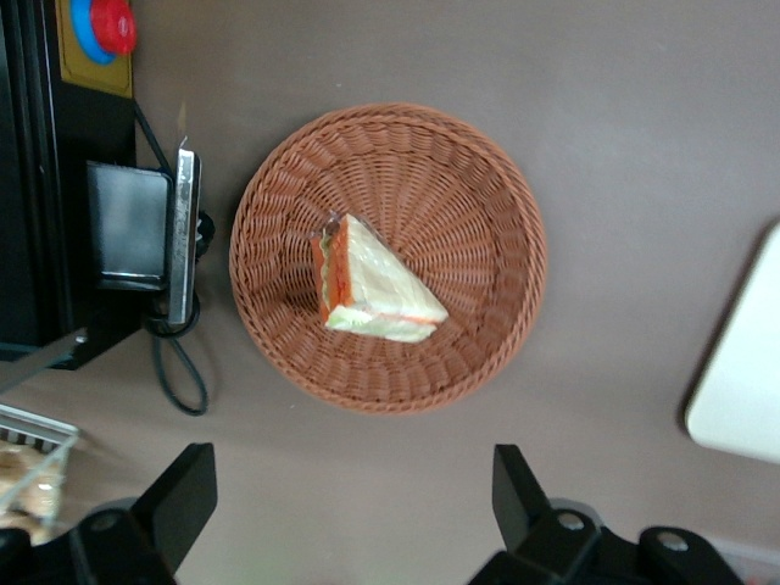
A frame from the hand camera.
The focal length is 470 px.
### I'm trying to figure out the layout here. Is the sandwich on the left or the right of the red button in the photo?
right

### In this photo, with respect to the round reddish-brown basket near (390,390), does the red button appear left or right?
left

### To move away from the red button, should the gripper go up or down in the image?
down

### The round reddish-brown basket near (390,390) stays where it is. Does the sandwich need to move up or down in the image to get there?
down

